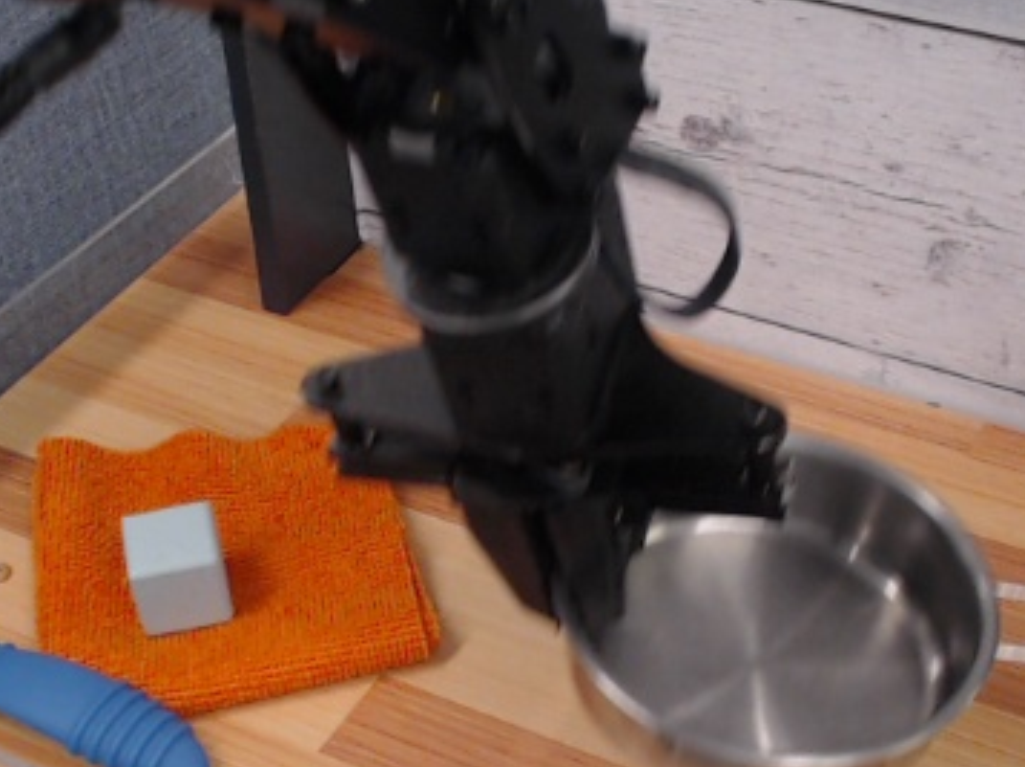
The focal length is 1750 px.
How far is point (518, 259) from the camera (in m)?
0.31
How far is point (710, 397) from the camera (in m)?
0.35
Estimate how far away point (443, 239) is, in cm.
31.0
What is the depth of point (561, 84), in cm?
30.3
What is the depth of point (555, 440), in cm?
35.2
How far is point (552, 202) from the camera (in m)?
0.31
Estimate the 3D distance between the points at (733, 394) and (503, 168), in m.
0.08
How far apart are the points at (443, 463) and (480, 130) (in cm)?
10.3
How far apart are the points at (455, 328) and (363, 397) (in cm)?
5.8
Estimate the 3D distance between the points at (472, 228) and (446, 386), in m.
0.05
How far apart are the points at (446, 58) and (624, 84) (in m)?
0.06
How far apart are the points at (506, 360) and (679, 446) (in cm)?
4.0
